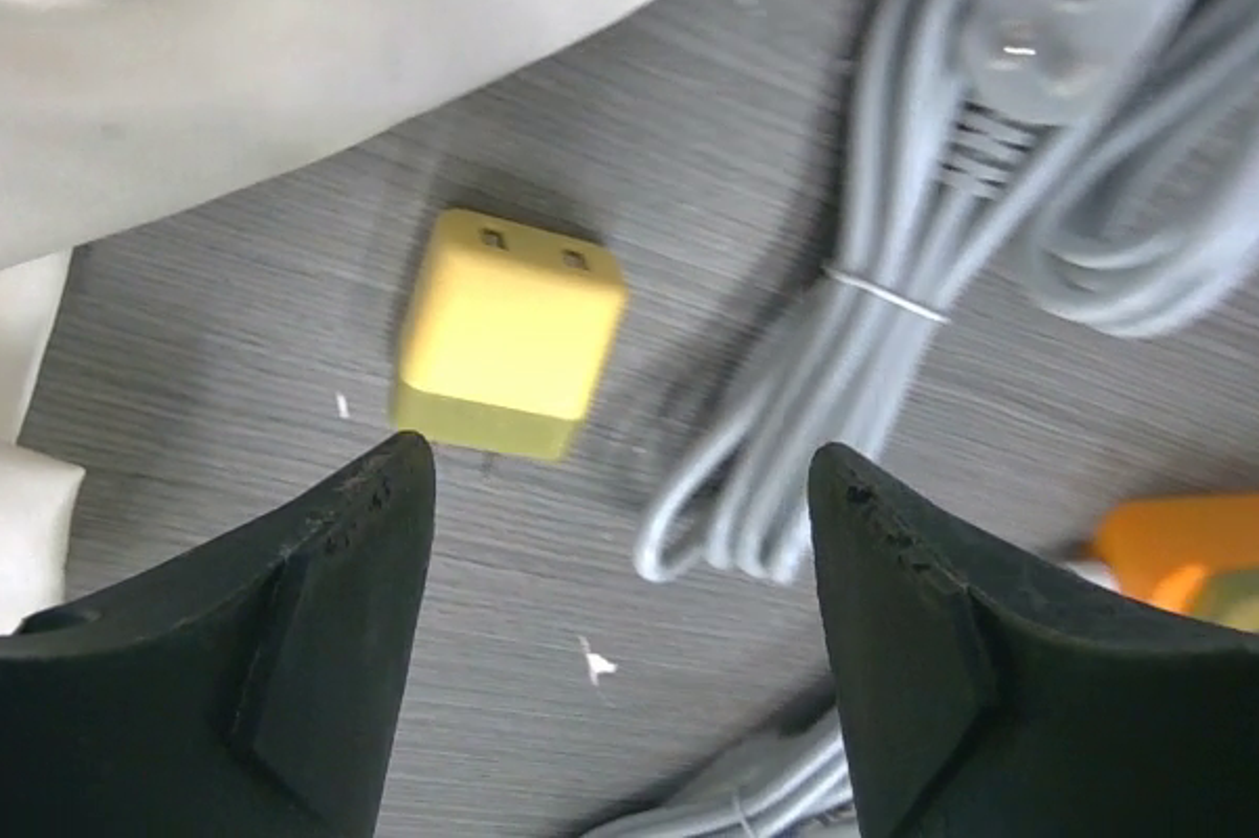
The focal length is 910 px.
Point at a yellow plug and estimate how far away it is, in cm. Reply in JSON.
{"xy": [510, 334], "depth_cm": 18.4}
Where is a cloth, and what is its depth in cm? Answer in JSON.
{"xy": [164, 24], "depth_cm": 12.1}
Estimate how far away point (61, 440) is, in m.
0.205
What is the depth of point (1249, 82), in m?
0.185
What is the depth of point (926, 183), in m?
0.193
